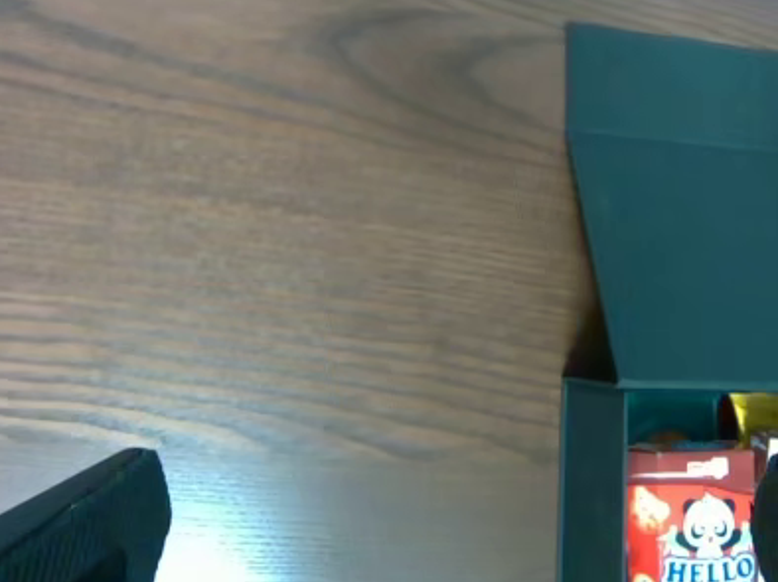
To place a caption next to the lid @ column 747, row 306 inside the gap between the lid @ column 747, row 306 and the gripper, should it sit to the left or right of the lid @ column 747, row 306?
left
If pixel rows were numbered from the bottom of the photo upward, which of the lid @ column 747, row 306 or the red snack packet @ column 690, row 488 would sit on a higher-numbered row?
the lid
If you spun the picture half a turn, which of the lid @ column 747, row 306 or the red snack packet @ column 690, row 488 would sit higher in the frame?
the red snack packet
